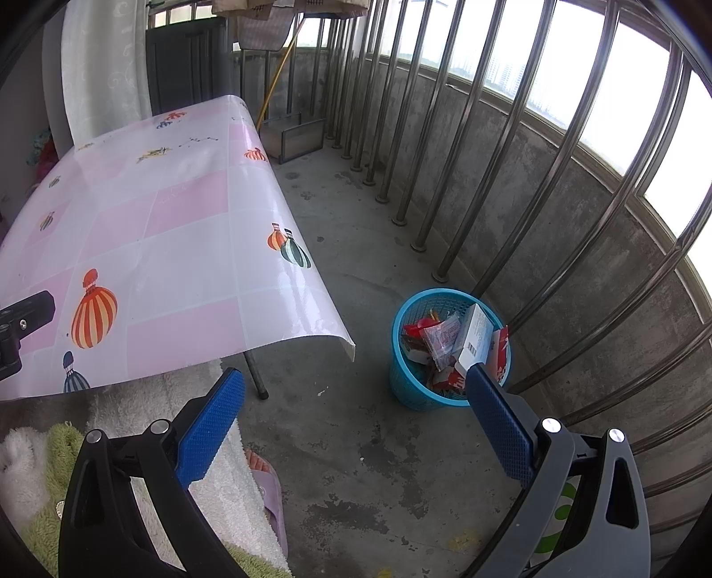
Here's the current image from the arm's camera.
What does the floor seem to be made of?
Bare concrete
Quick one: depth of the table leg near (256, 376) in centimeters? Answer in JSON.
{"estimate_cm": 55.8}
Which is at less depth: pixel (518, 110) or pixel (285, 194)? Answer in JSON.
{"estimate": "pixel (518, 110)"}
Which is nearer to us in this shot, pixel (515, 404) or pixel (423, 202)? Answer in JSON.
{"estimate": "pixel (515, 404)"}
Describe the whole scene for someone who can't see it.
A gripper with blue pads reaches into a narrow, grey space with metal bars and windows along the right side. A table on the left has a pink and white cover printed with hot air balloons. A blue bin holding boxes and wrappers stands on the floor by the bars.
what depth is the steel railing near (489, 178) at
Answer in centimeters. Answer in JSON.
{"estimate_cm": 56.9}
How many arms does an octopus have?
Eight
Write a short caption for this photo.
Robot gripper on an enclosed balcony
